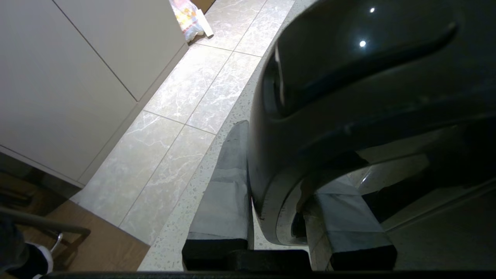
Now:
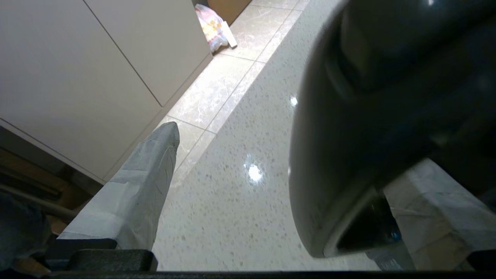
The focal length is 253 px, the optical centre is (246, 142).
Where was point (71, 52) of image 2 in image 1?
[31, 46]
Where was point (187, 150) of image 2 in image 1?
[167, 146]
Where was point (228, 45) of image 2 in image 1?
[204, 35]
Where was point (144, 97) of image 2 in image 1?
[117, 92]
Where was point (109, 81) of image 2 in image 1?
[78, 76]
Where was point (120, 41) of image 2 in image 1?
[87, 32]
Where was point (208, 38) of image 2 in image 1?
[183, 28]
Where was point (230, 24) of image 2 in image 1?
[205, 12]
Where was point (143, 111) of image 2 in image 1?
[117, 107]
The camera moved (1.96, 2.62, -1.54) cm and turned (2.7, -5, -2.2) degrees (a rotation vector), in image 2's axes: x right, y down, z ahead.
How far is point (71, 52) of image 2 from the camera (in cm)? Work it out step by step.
Same point in image 1: (31, 46)
Lens distortion: small
With the camera's turn undone = (31, 46) rotated by (-2.7, 5, 2.2) degrees = (73, 58)
Shift in y = 58 − 52 = 6 px, too small to triangulate
Depth by eye ≈ 100.3 cm
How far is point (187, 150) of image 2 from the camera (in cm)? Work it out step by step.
Same point in image 1: (167, 146)
Lens distortion: small
With the camera's turn undone = (167, 146) rotated by (-2.7, 5, 2.2) degrees = (190, 155)
Shift in y = 155 − 150 = 5 px, too small to triangulate
Depth by eye ≈ 135.6 cm
